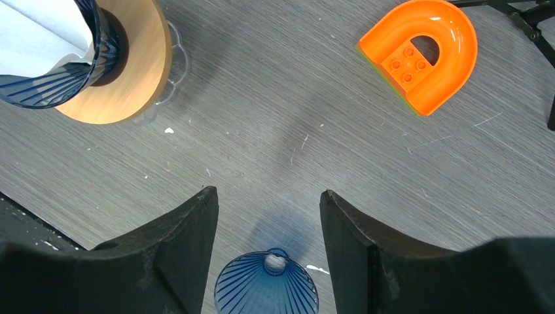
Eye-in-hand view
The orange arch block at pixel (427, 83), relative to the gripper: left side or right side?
Right
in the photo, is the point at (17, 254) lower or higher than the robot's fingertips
Lower
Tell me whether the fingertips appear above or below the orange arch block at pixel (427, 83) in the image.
Below
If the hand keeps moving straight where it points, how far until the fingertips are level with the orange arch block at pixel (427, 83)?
5.5 inches
